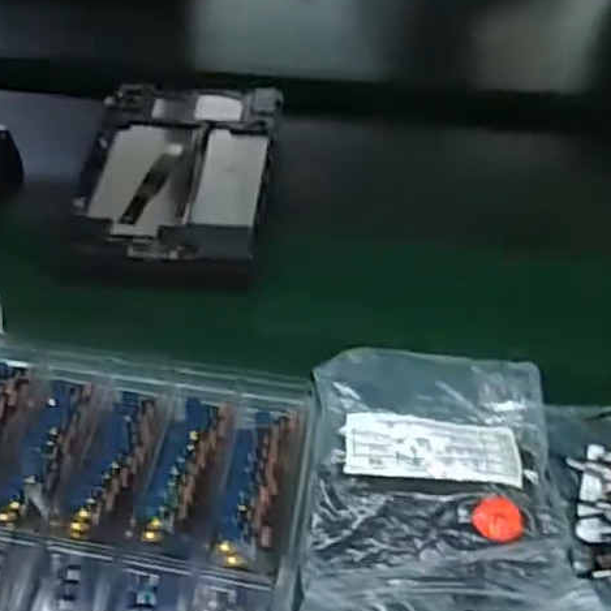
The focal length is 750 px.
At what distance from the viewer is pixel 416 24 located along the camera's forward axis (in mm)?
1607

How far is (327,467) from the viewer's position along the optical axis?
1.414ft

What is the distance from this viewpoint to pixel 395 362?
47.8 cm

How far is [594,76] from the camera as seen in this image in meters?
1.44

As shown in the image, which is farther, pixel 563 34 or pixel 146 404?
pixel 563 34

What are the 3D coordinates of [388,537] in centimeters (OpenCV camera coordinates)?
(4.6, 12.9, 41.3)

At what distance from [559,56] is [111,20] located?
751mm

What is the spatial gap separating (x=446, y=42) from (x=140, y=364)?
1273 mm

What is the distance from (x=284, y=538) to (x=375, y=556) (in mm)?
53

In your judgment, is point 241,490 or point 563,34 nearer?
point 241,490

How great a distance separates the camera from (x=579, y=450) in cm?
48.3

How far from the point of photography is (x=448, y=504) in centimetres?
42.4

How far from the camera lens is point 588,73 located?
1.45 m

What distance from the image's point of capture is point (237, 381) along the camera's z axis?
0.46 metres

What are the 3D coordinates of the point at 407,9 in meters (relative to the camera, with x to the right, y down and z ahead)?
(0.165, -0.515, 1.599)

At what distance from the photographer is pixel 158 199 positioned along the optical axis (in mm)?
619

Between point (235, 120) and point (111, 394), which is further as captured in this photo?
point (235, 120)

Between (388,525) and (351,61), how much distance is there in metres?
1.36

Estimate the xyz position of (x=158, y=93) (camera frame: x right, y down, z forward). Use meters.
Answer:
(-0.139, -0.185, 0.730)

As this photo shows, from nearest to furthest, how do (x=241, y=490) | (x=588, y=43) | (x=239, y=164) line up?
(x=241, y=490)
(x=239, y=164)
(x=588, y=43)

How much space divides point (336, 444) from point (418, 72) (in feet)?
4.39

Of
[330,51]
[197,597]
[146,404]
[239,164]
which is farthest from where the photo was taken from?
[330,51]

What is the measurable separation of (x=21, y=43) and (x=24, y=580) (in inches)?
38.51
